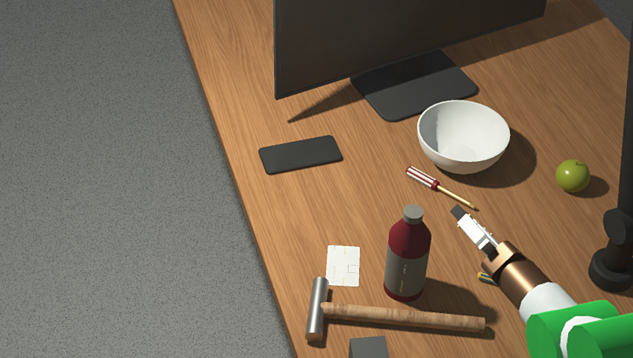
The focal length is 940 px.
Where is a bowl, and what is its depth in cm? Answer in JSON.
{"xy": [462, 136], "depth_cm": 178.3}
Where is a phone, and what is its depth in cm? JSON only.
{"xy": [299, 154], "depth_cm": 174.2}
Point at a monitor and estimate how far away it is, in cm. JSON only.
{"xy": [384, 39], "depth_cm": 177.6}
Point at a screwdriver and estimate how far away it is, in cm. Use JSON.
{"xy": [433, 184], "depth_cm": 168.3}
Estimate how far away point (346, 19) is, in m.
1.70
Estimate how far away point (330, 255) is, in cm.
157.9
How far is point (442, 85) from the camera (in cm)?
189.2
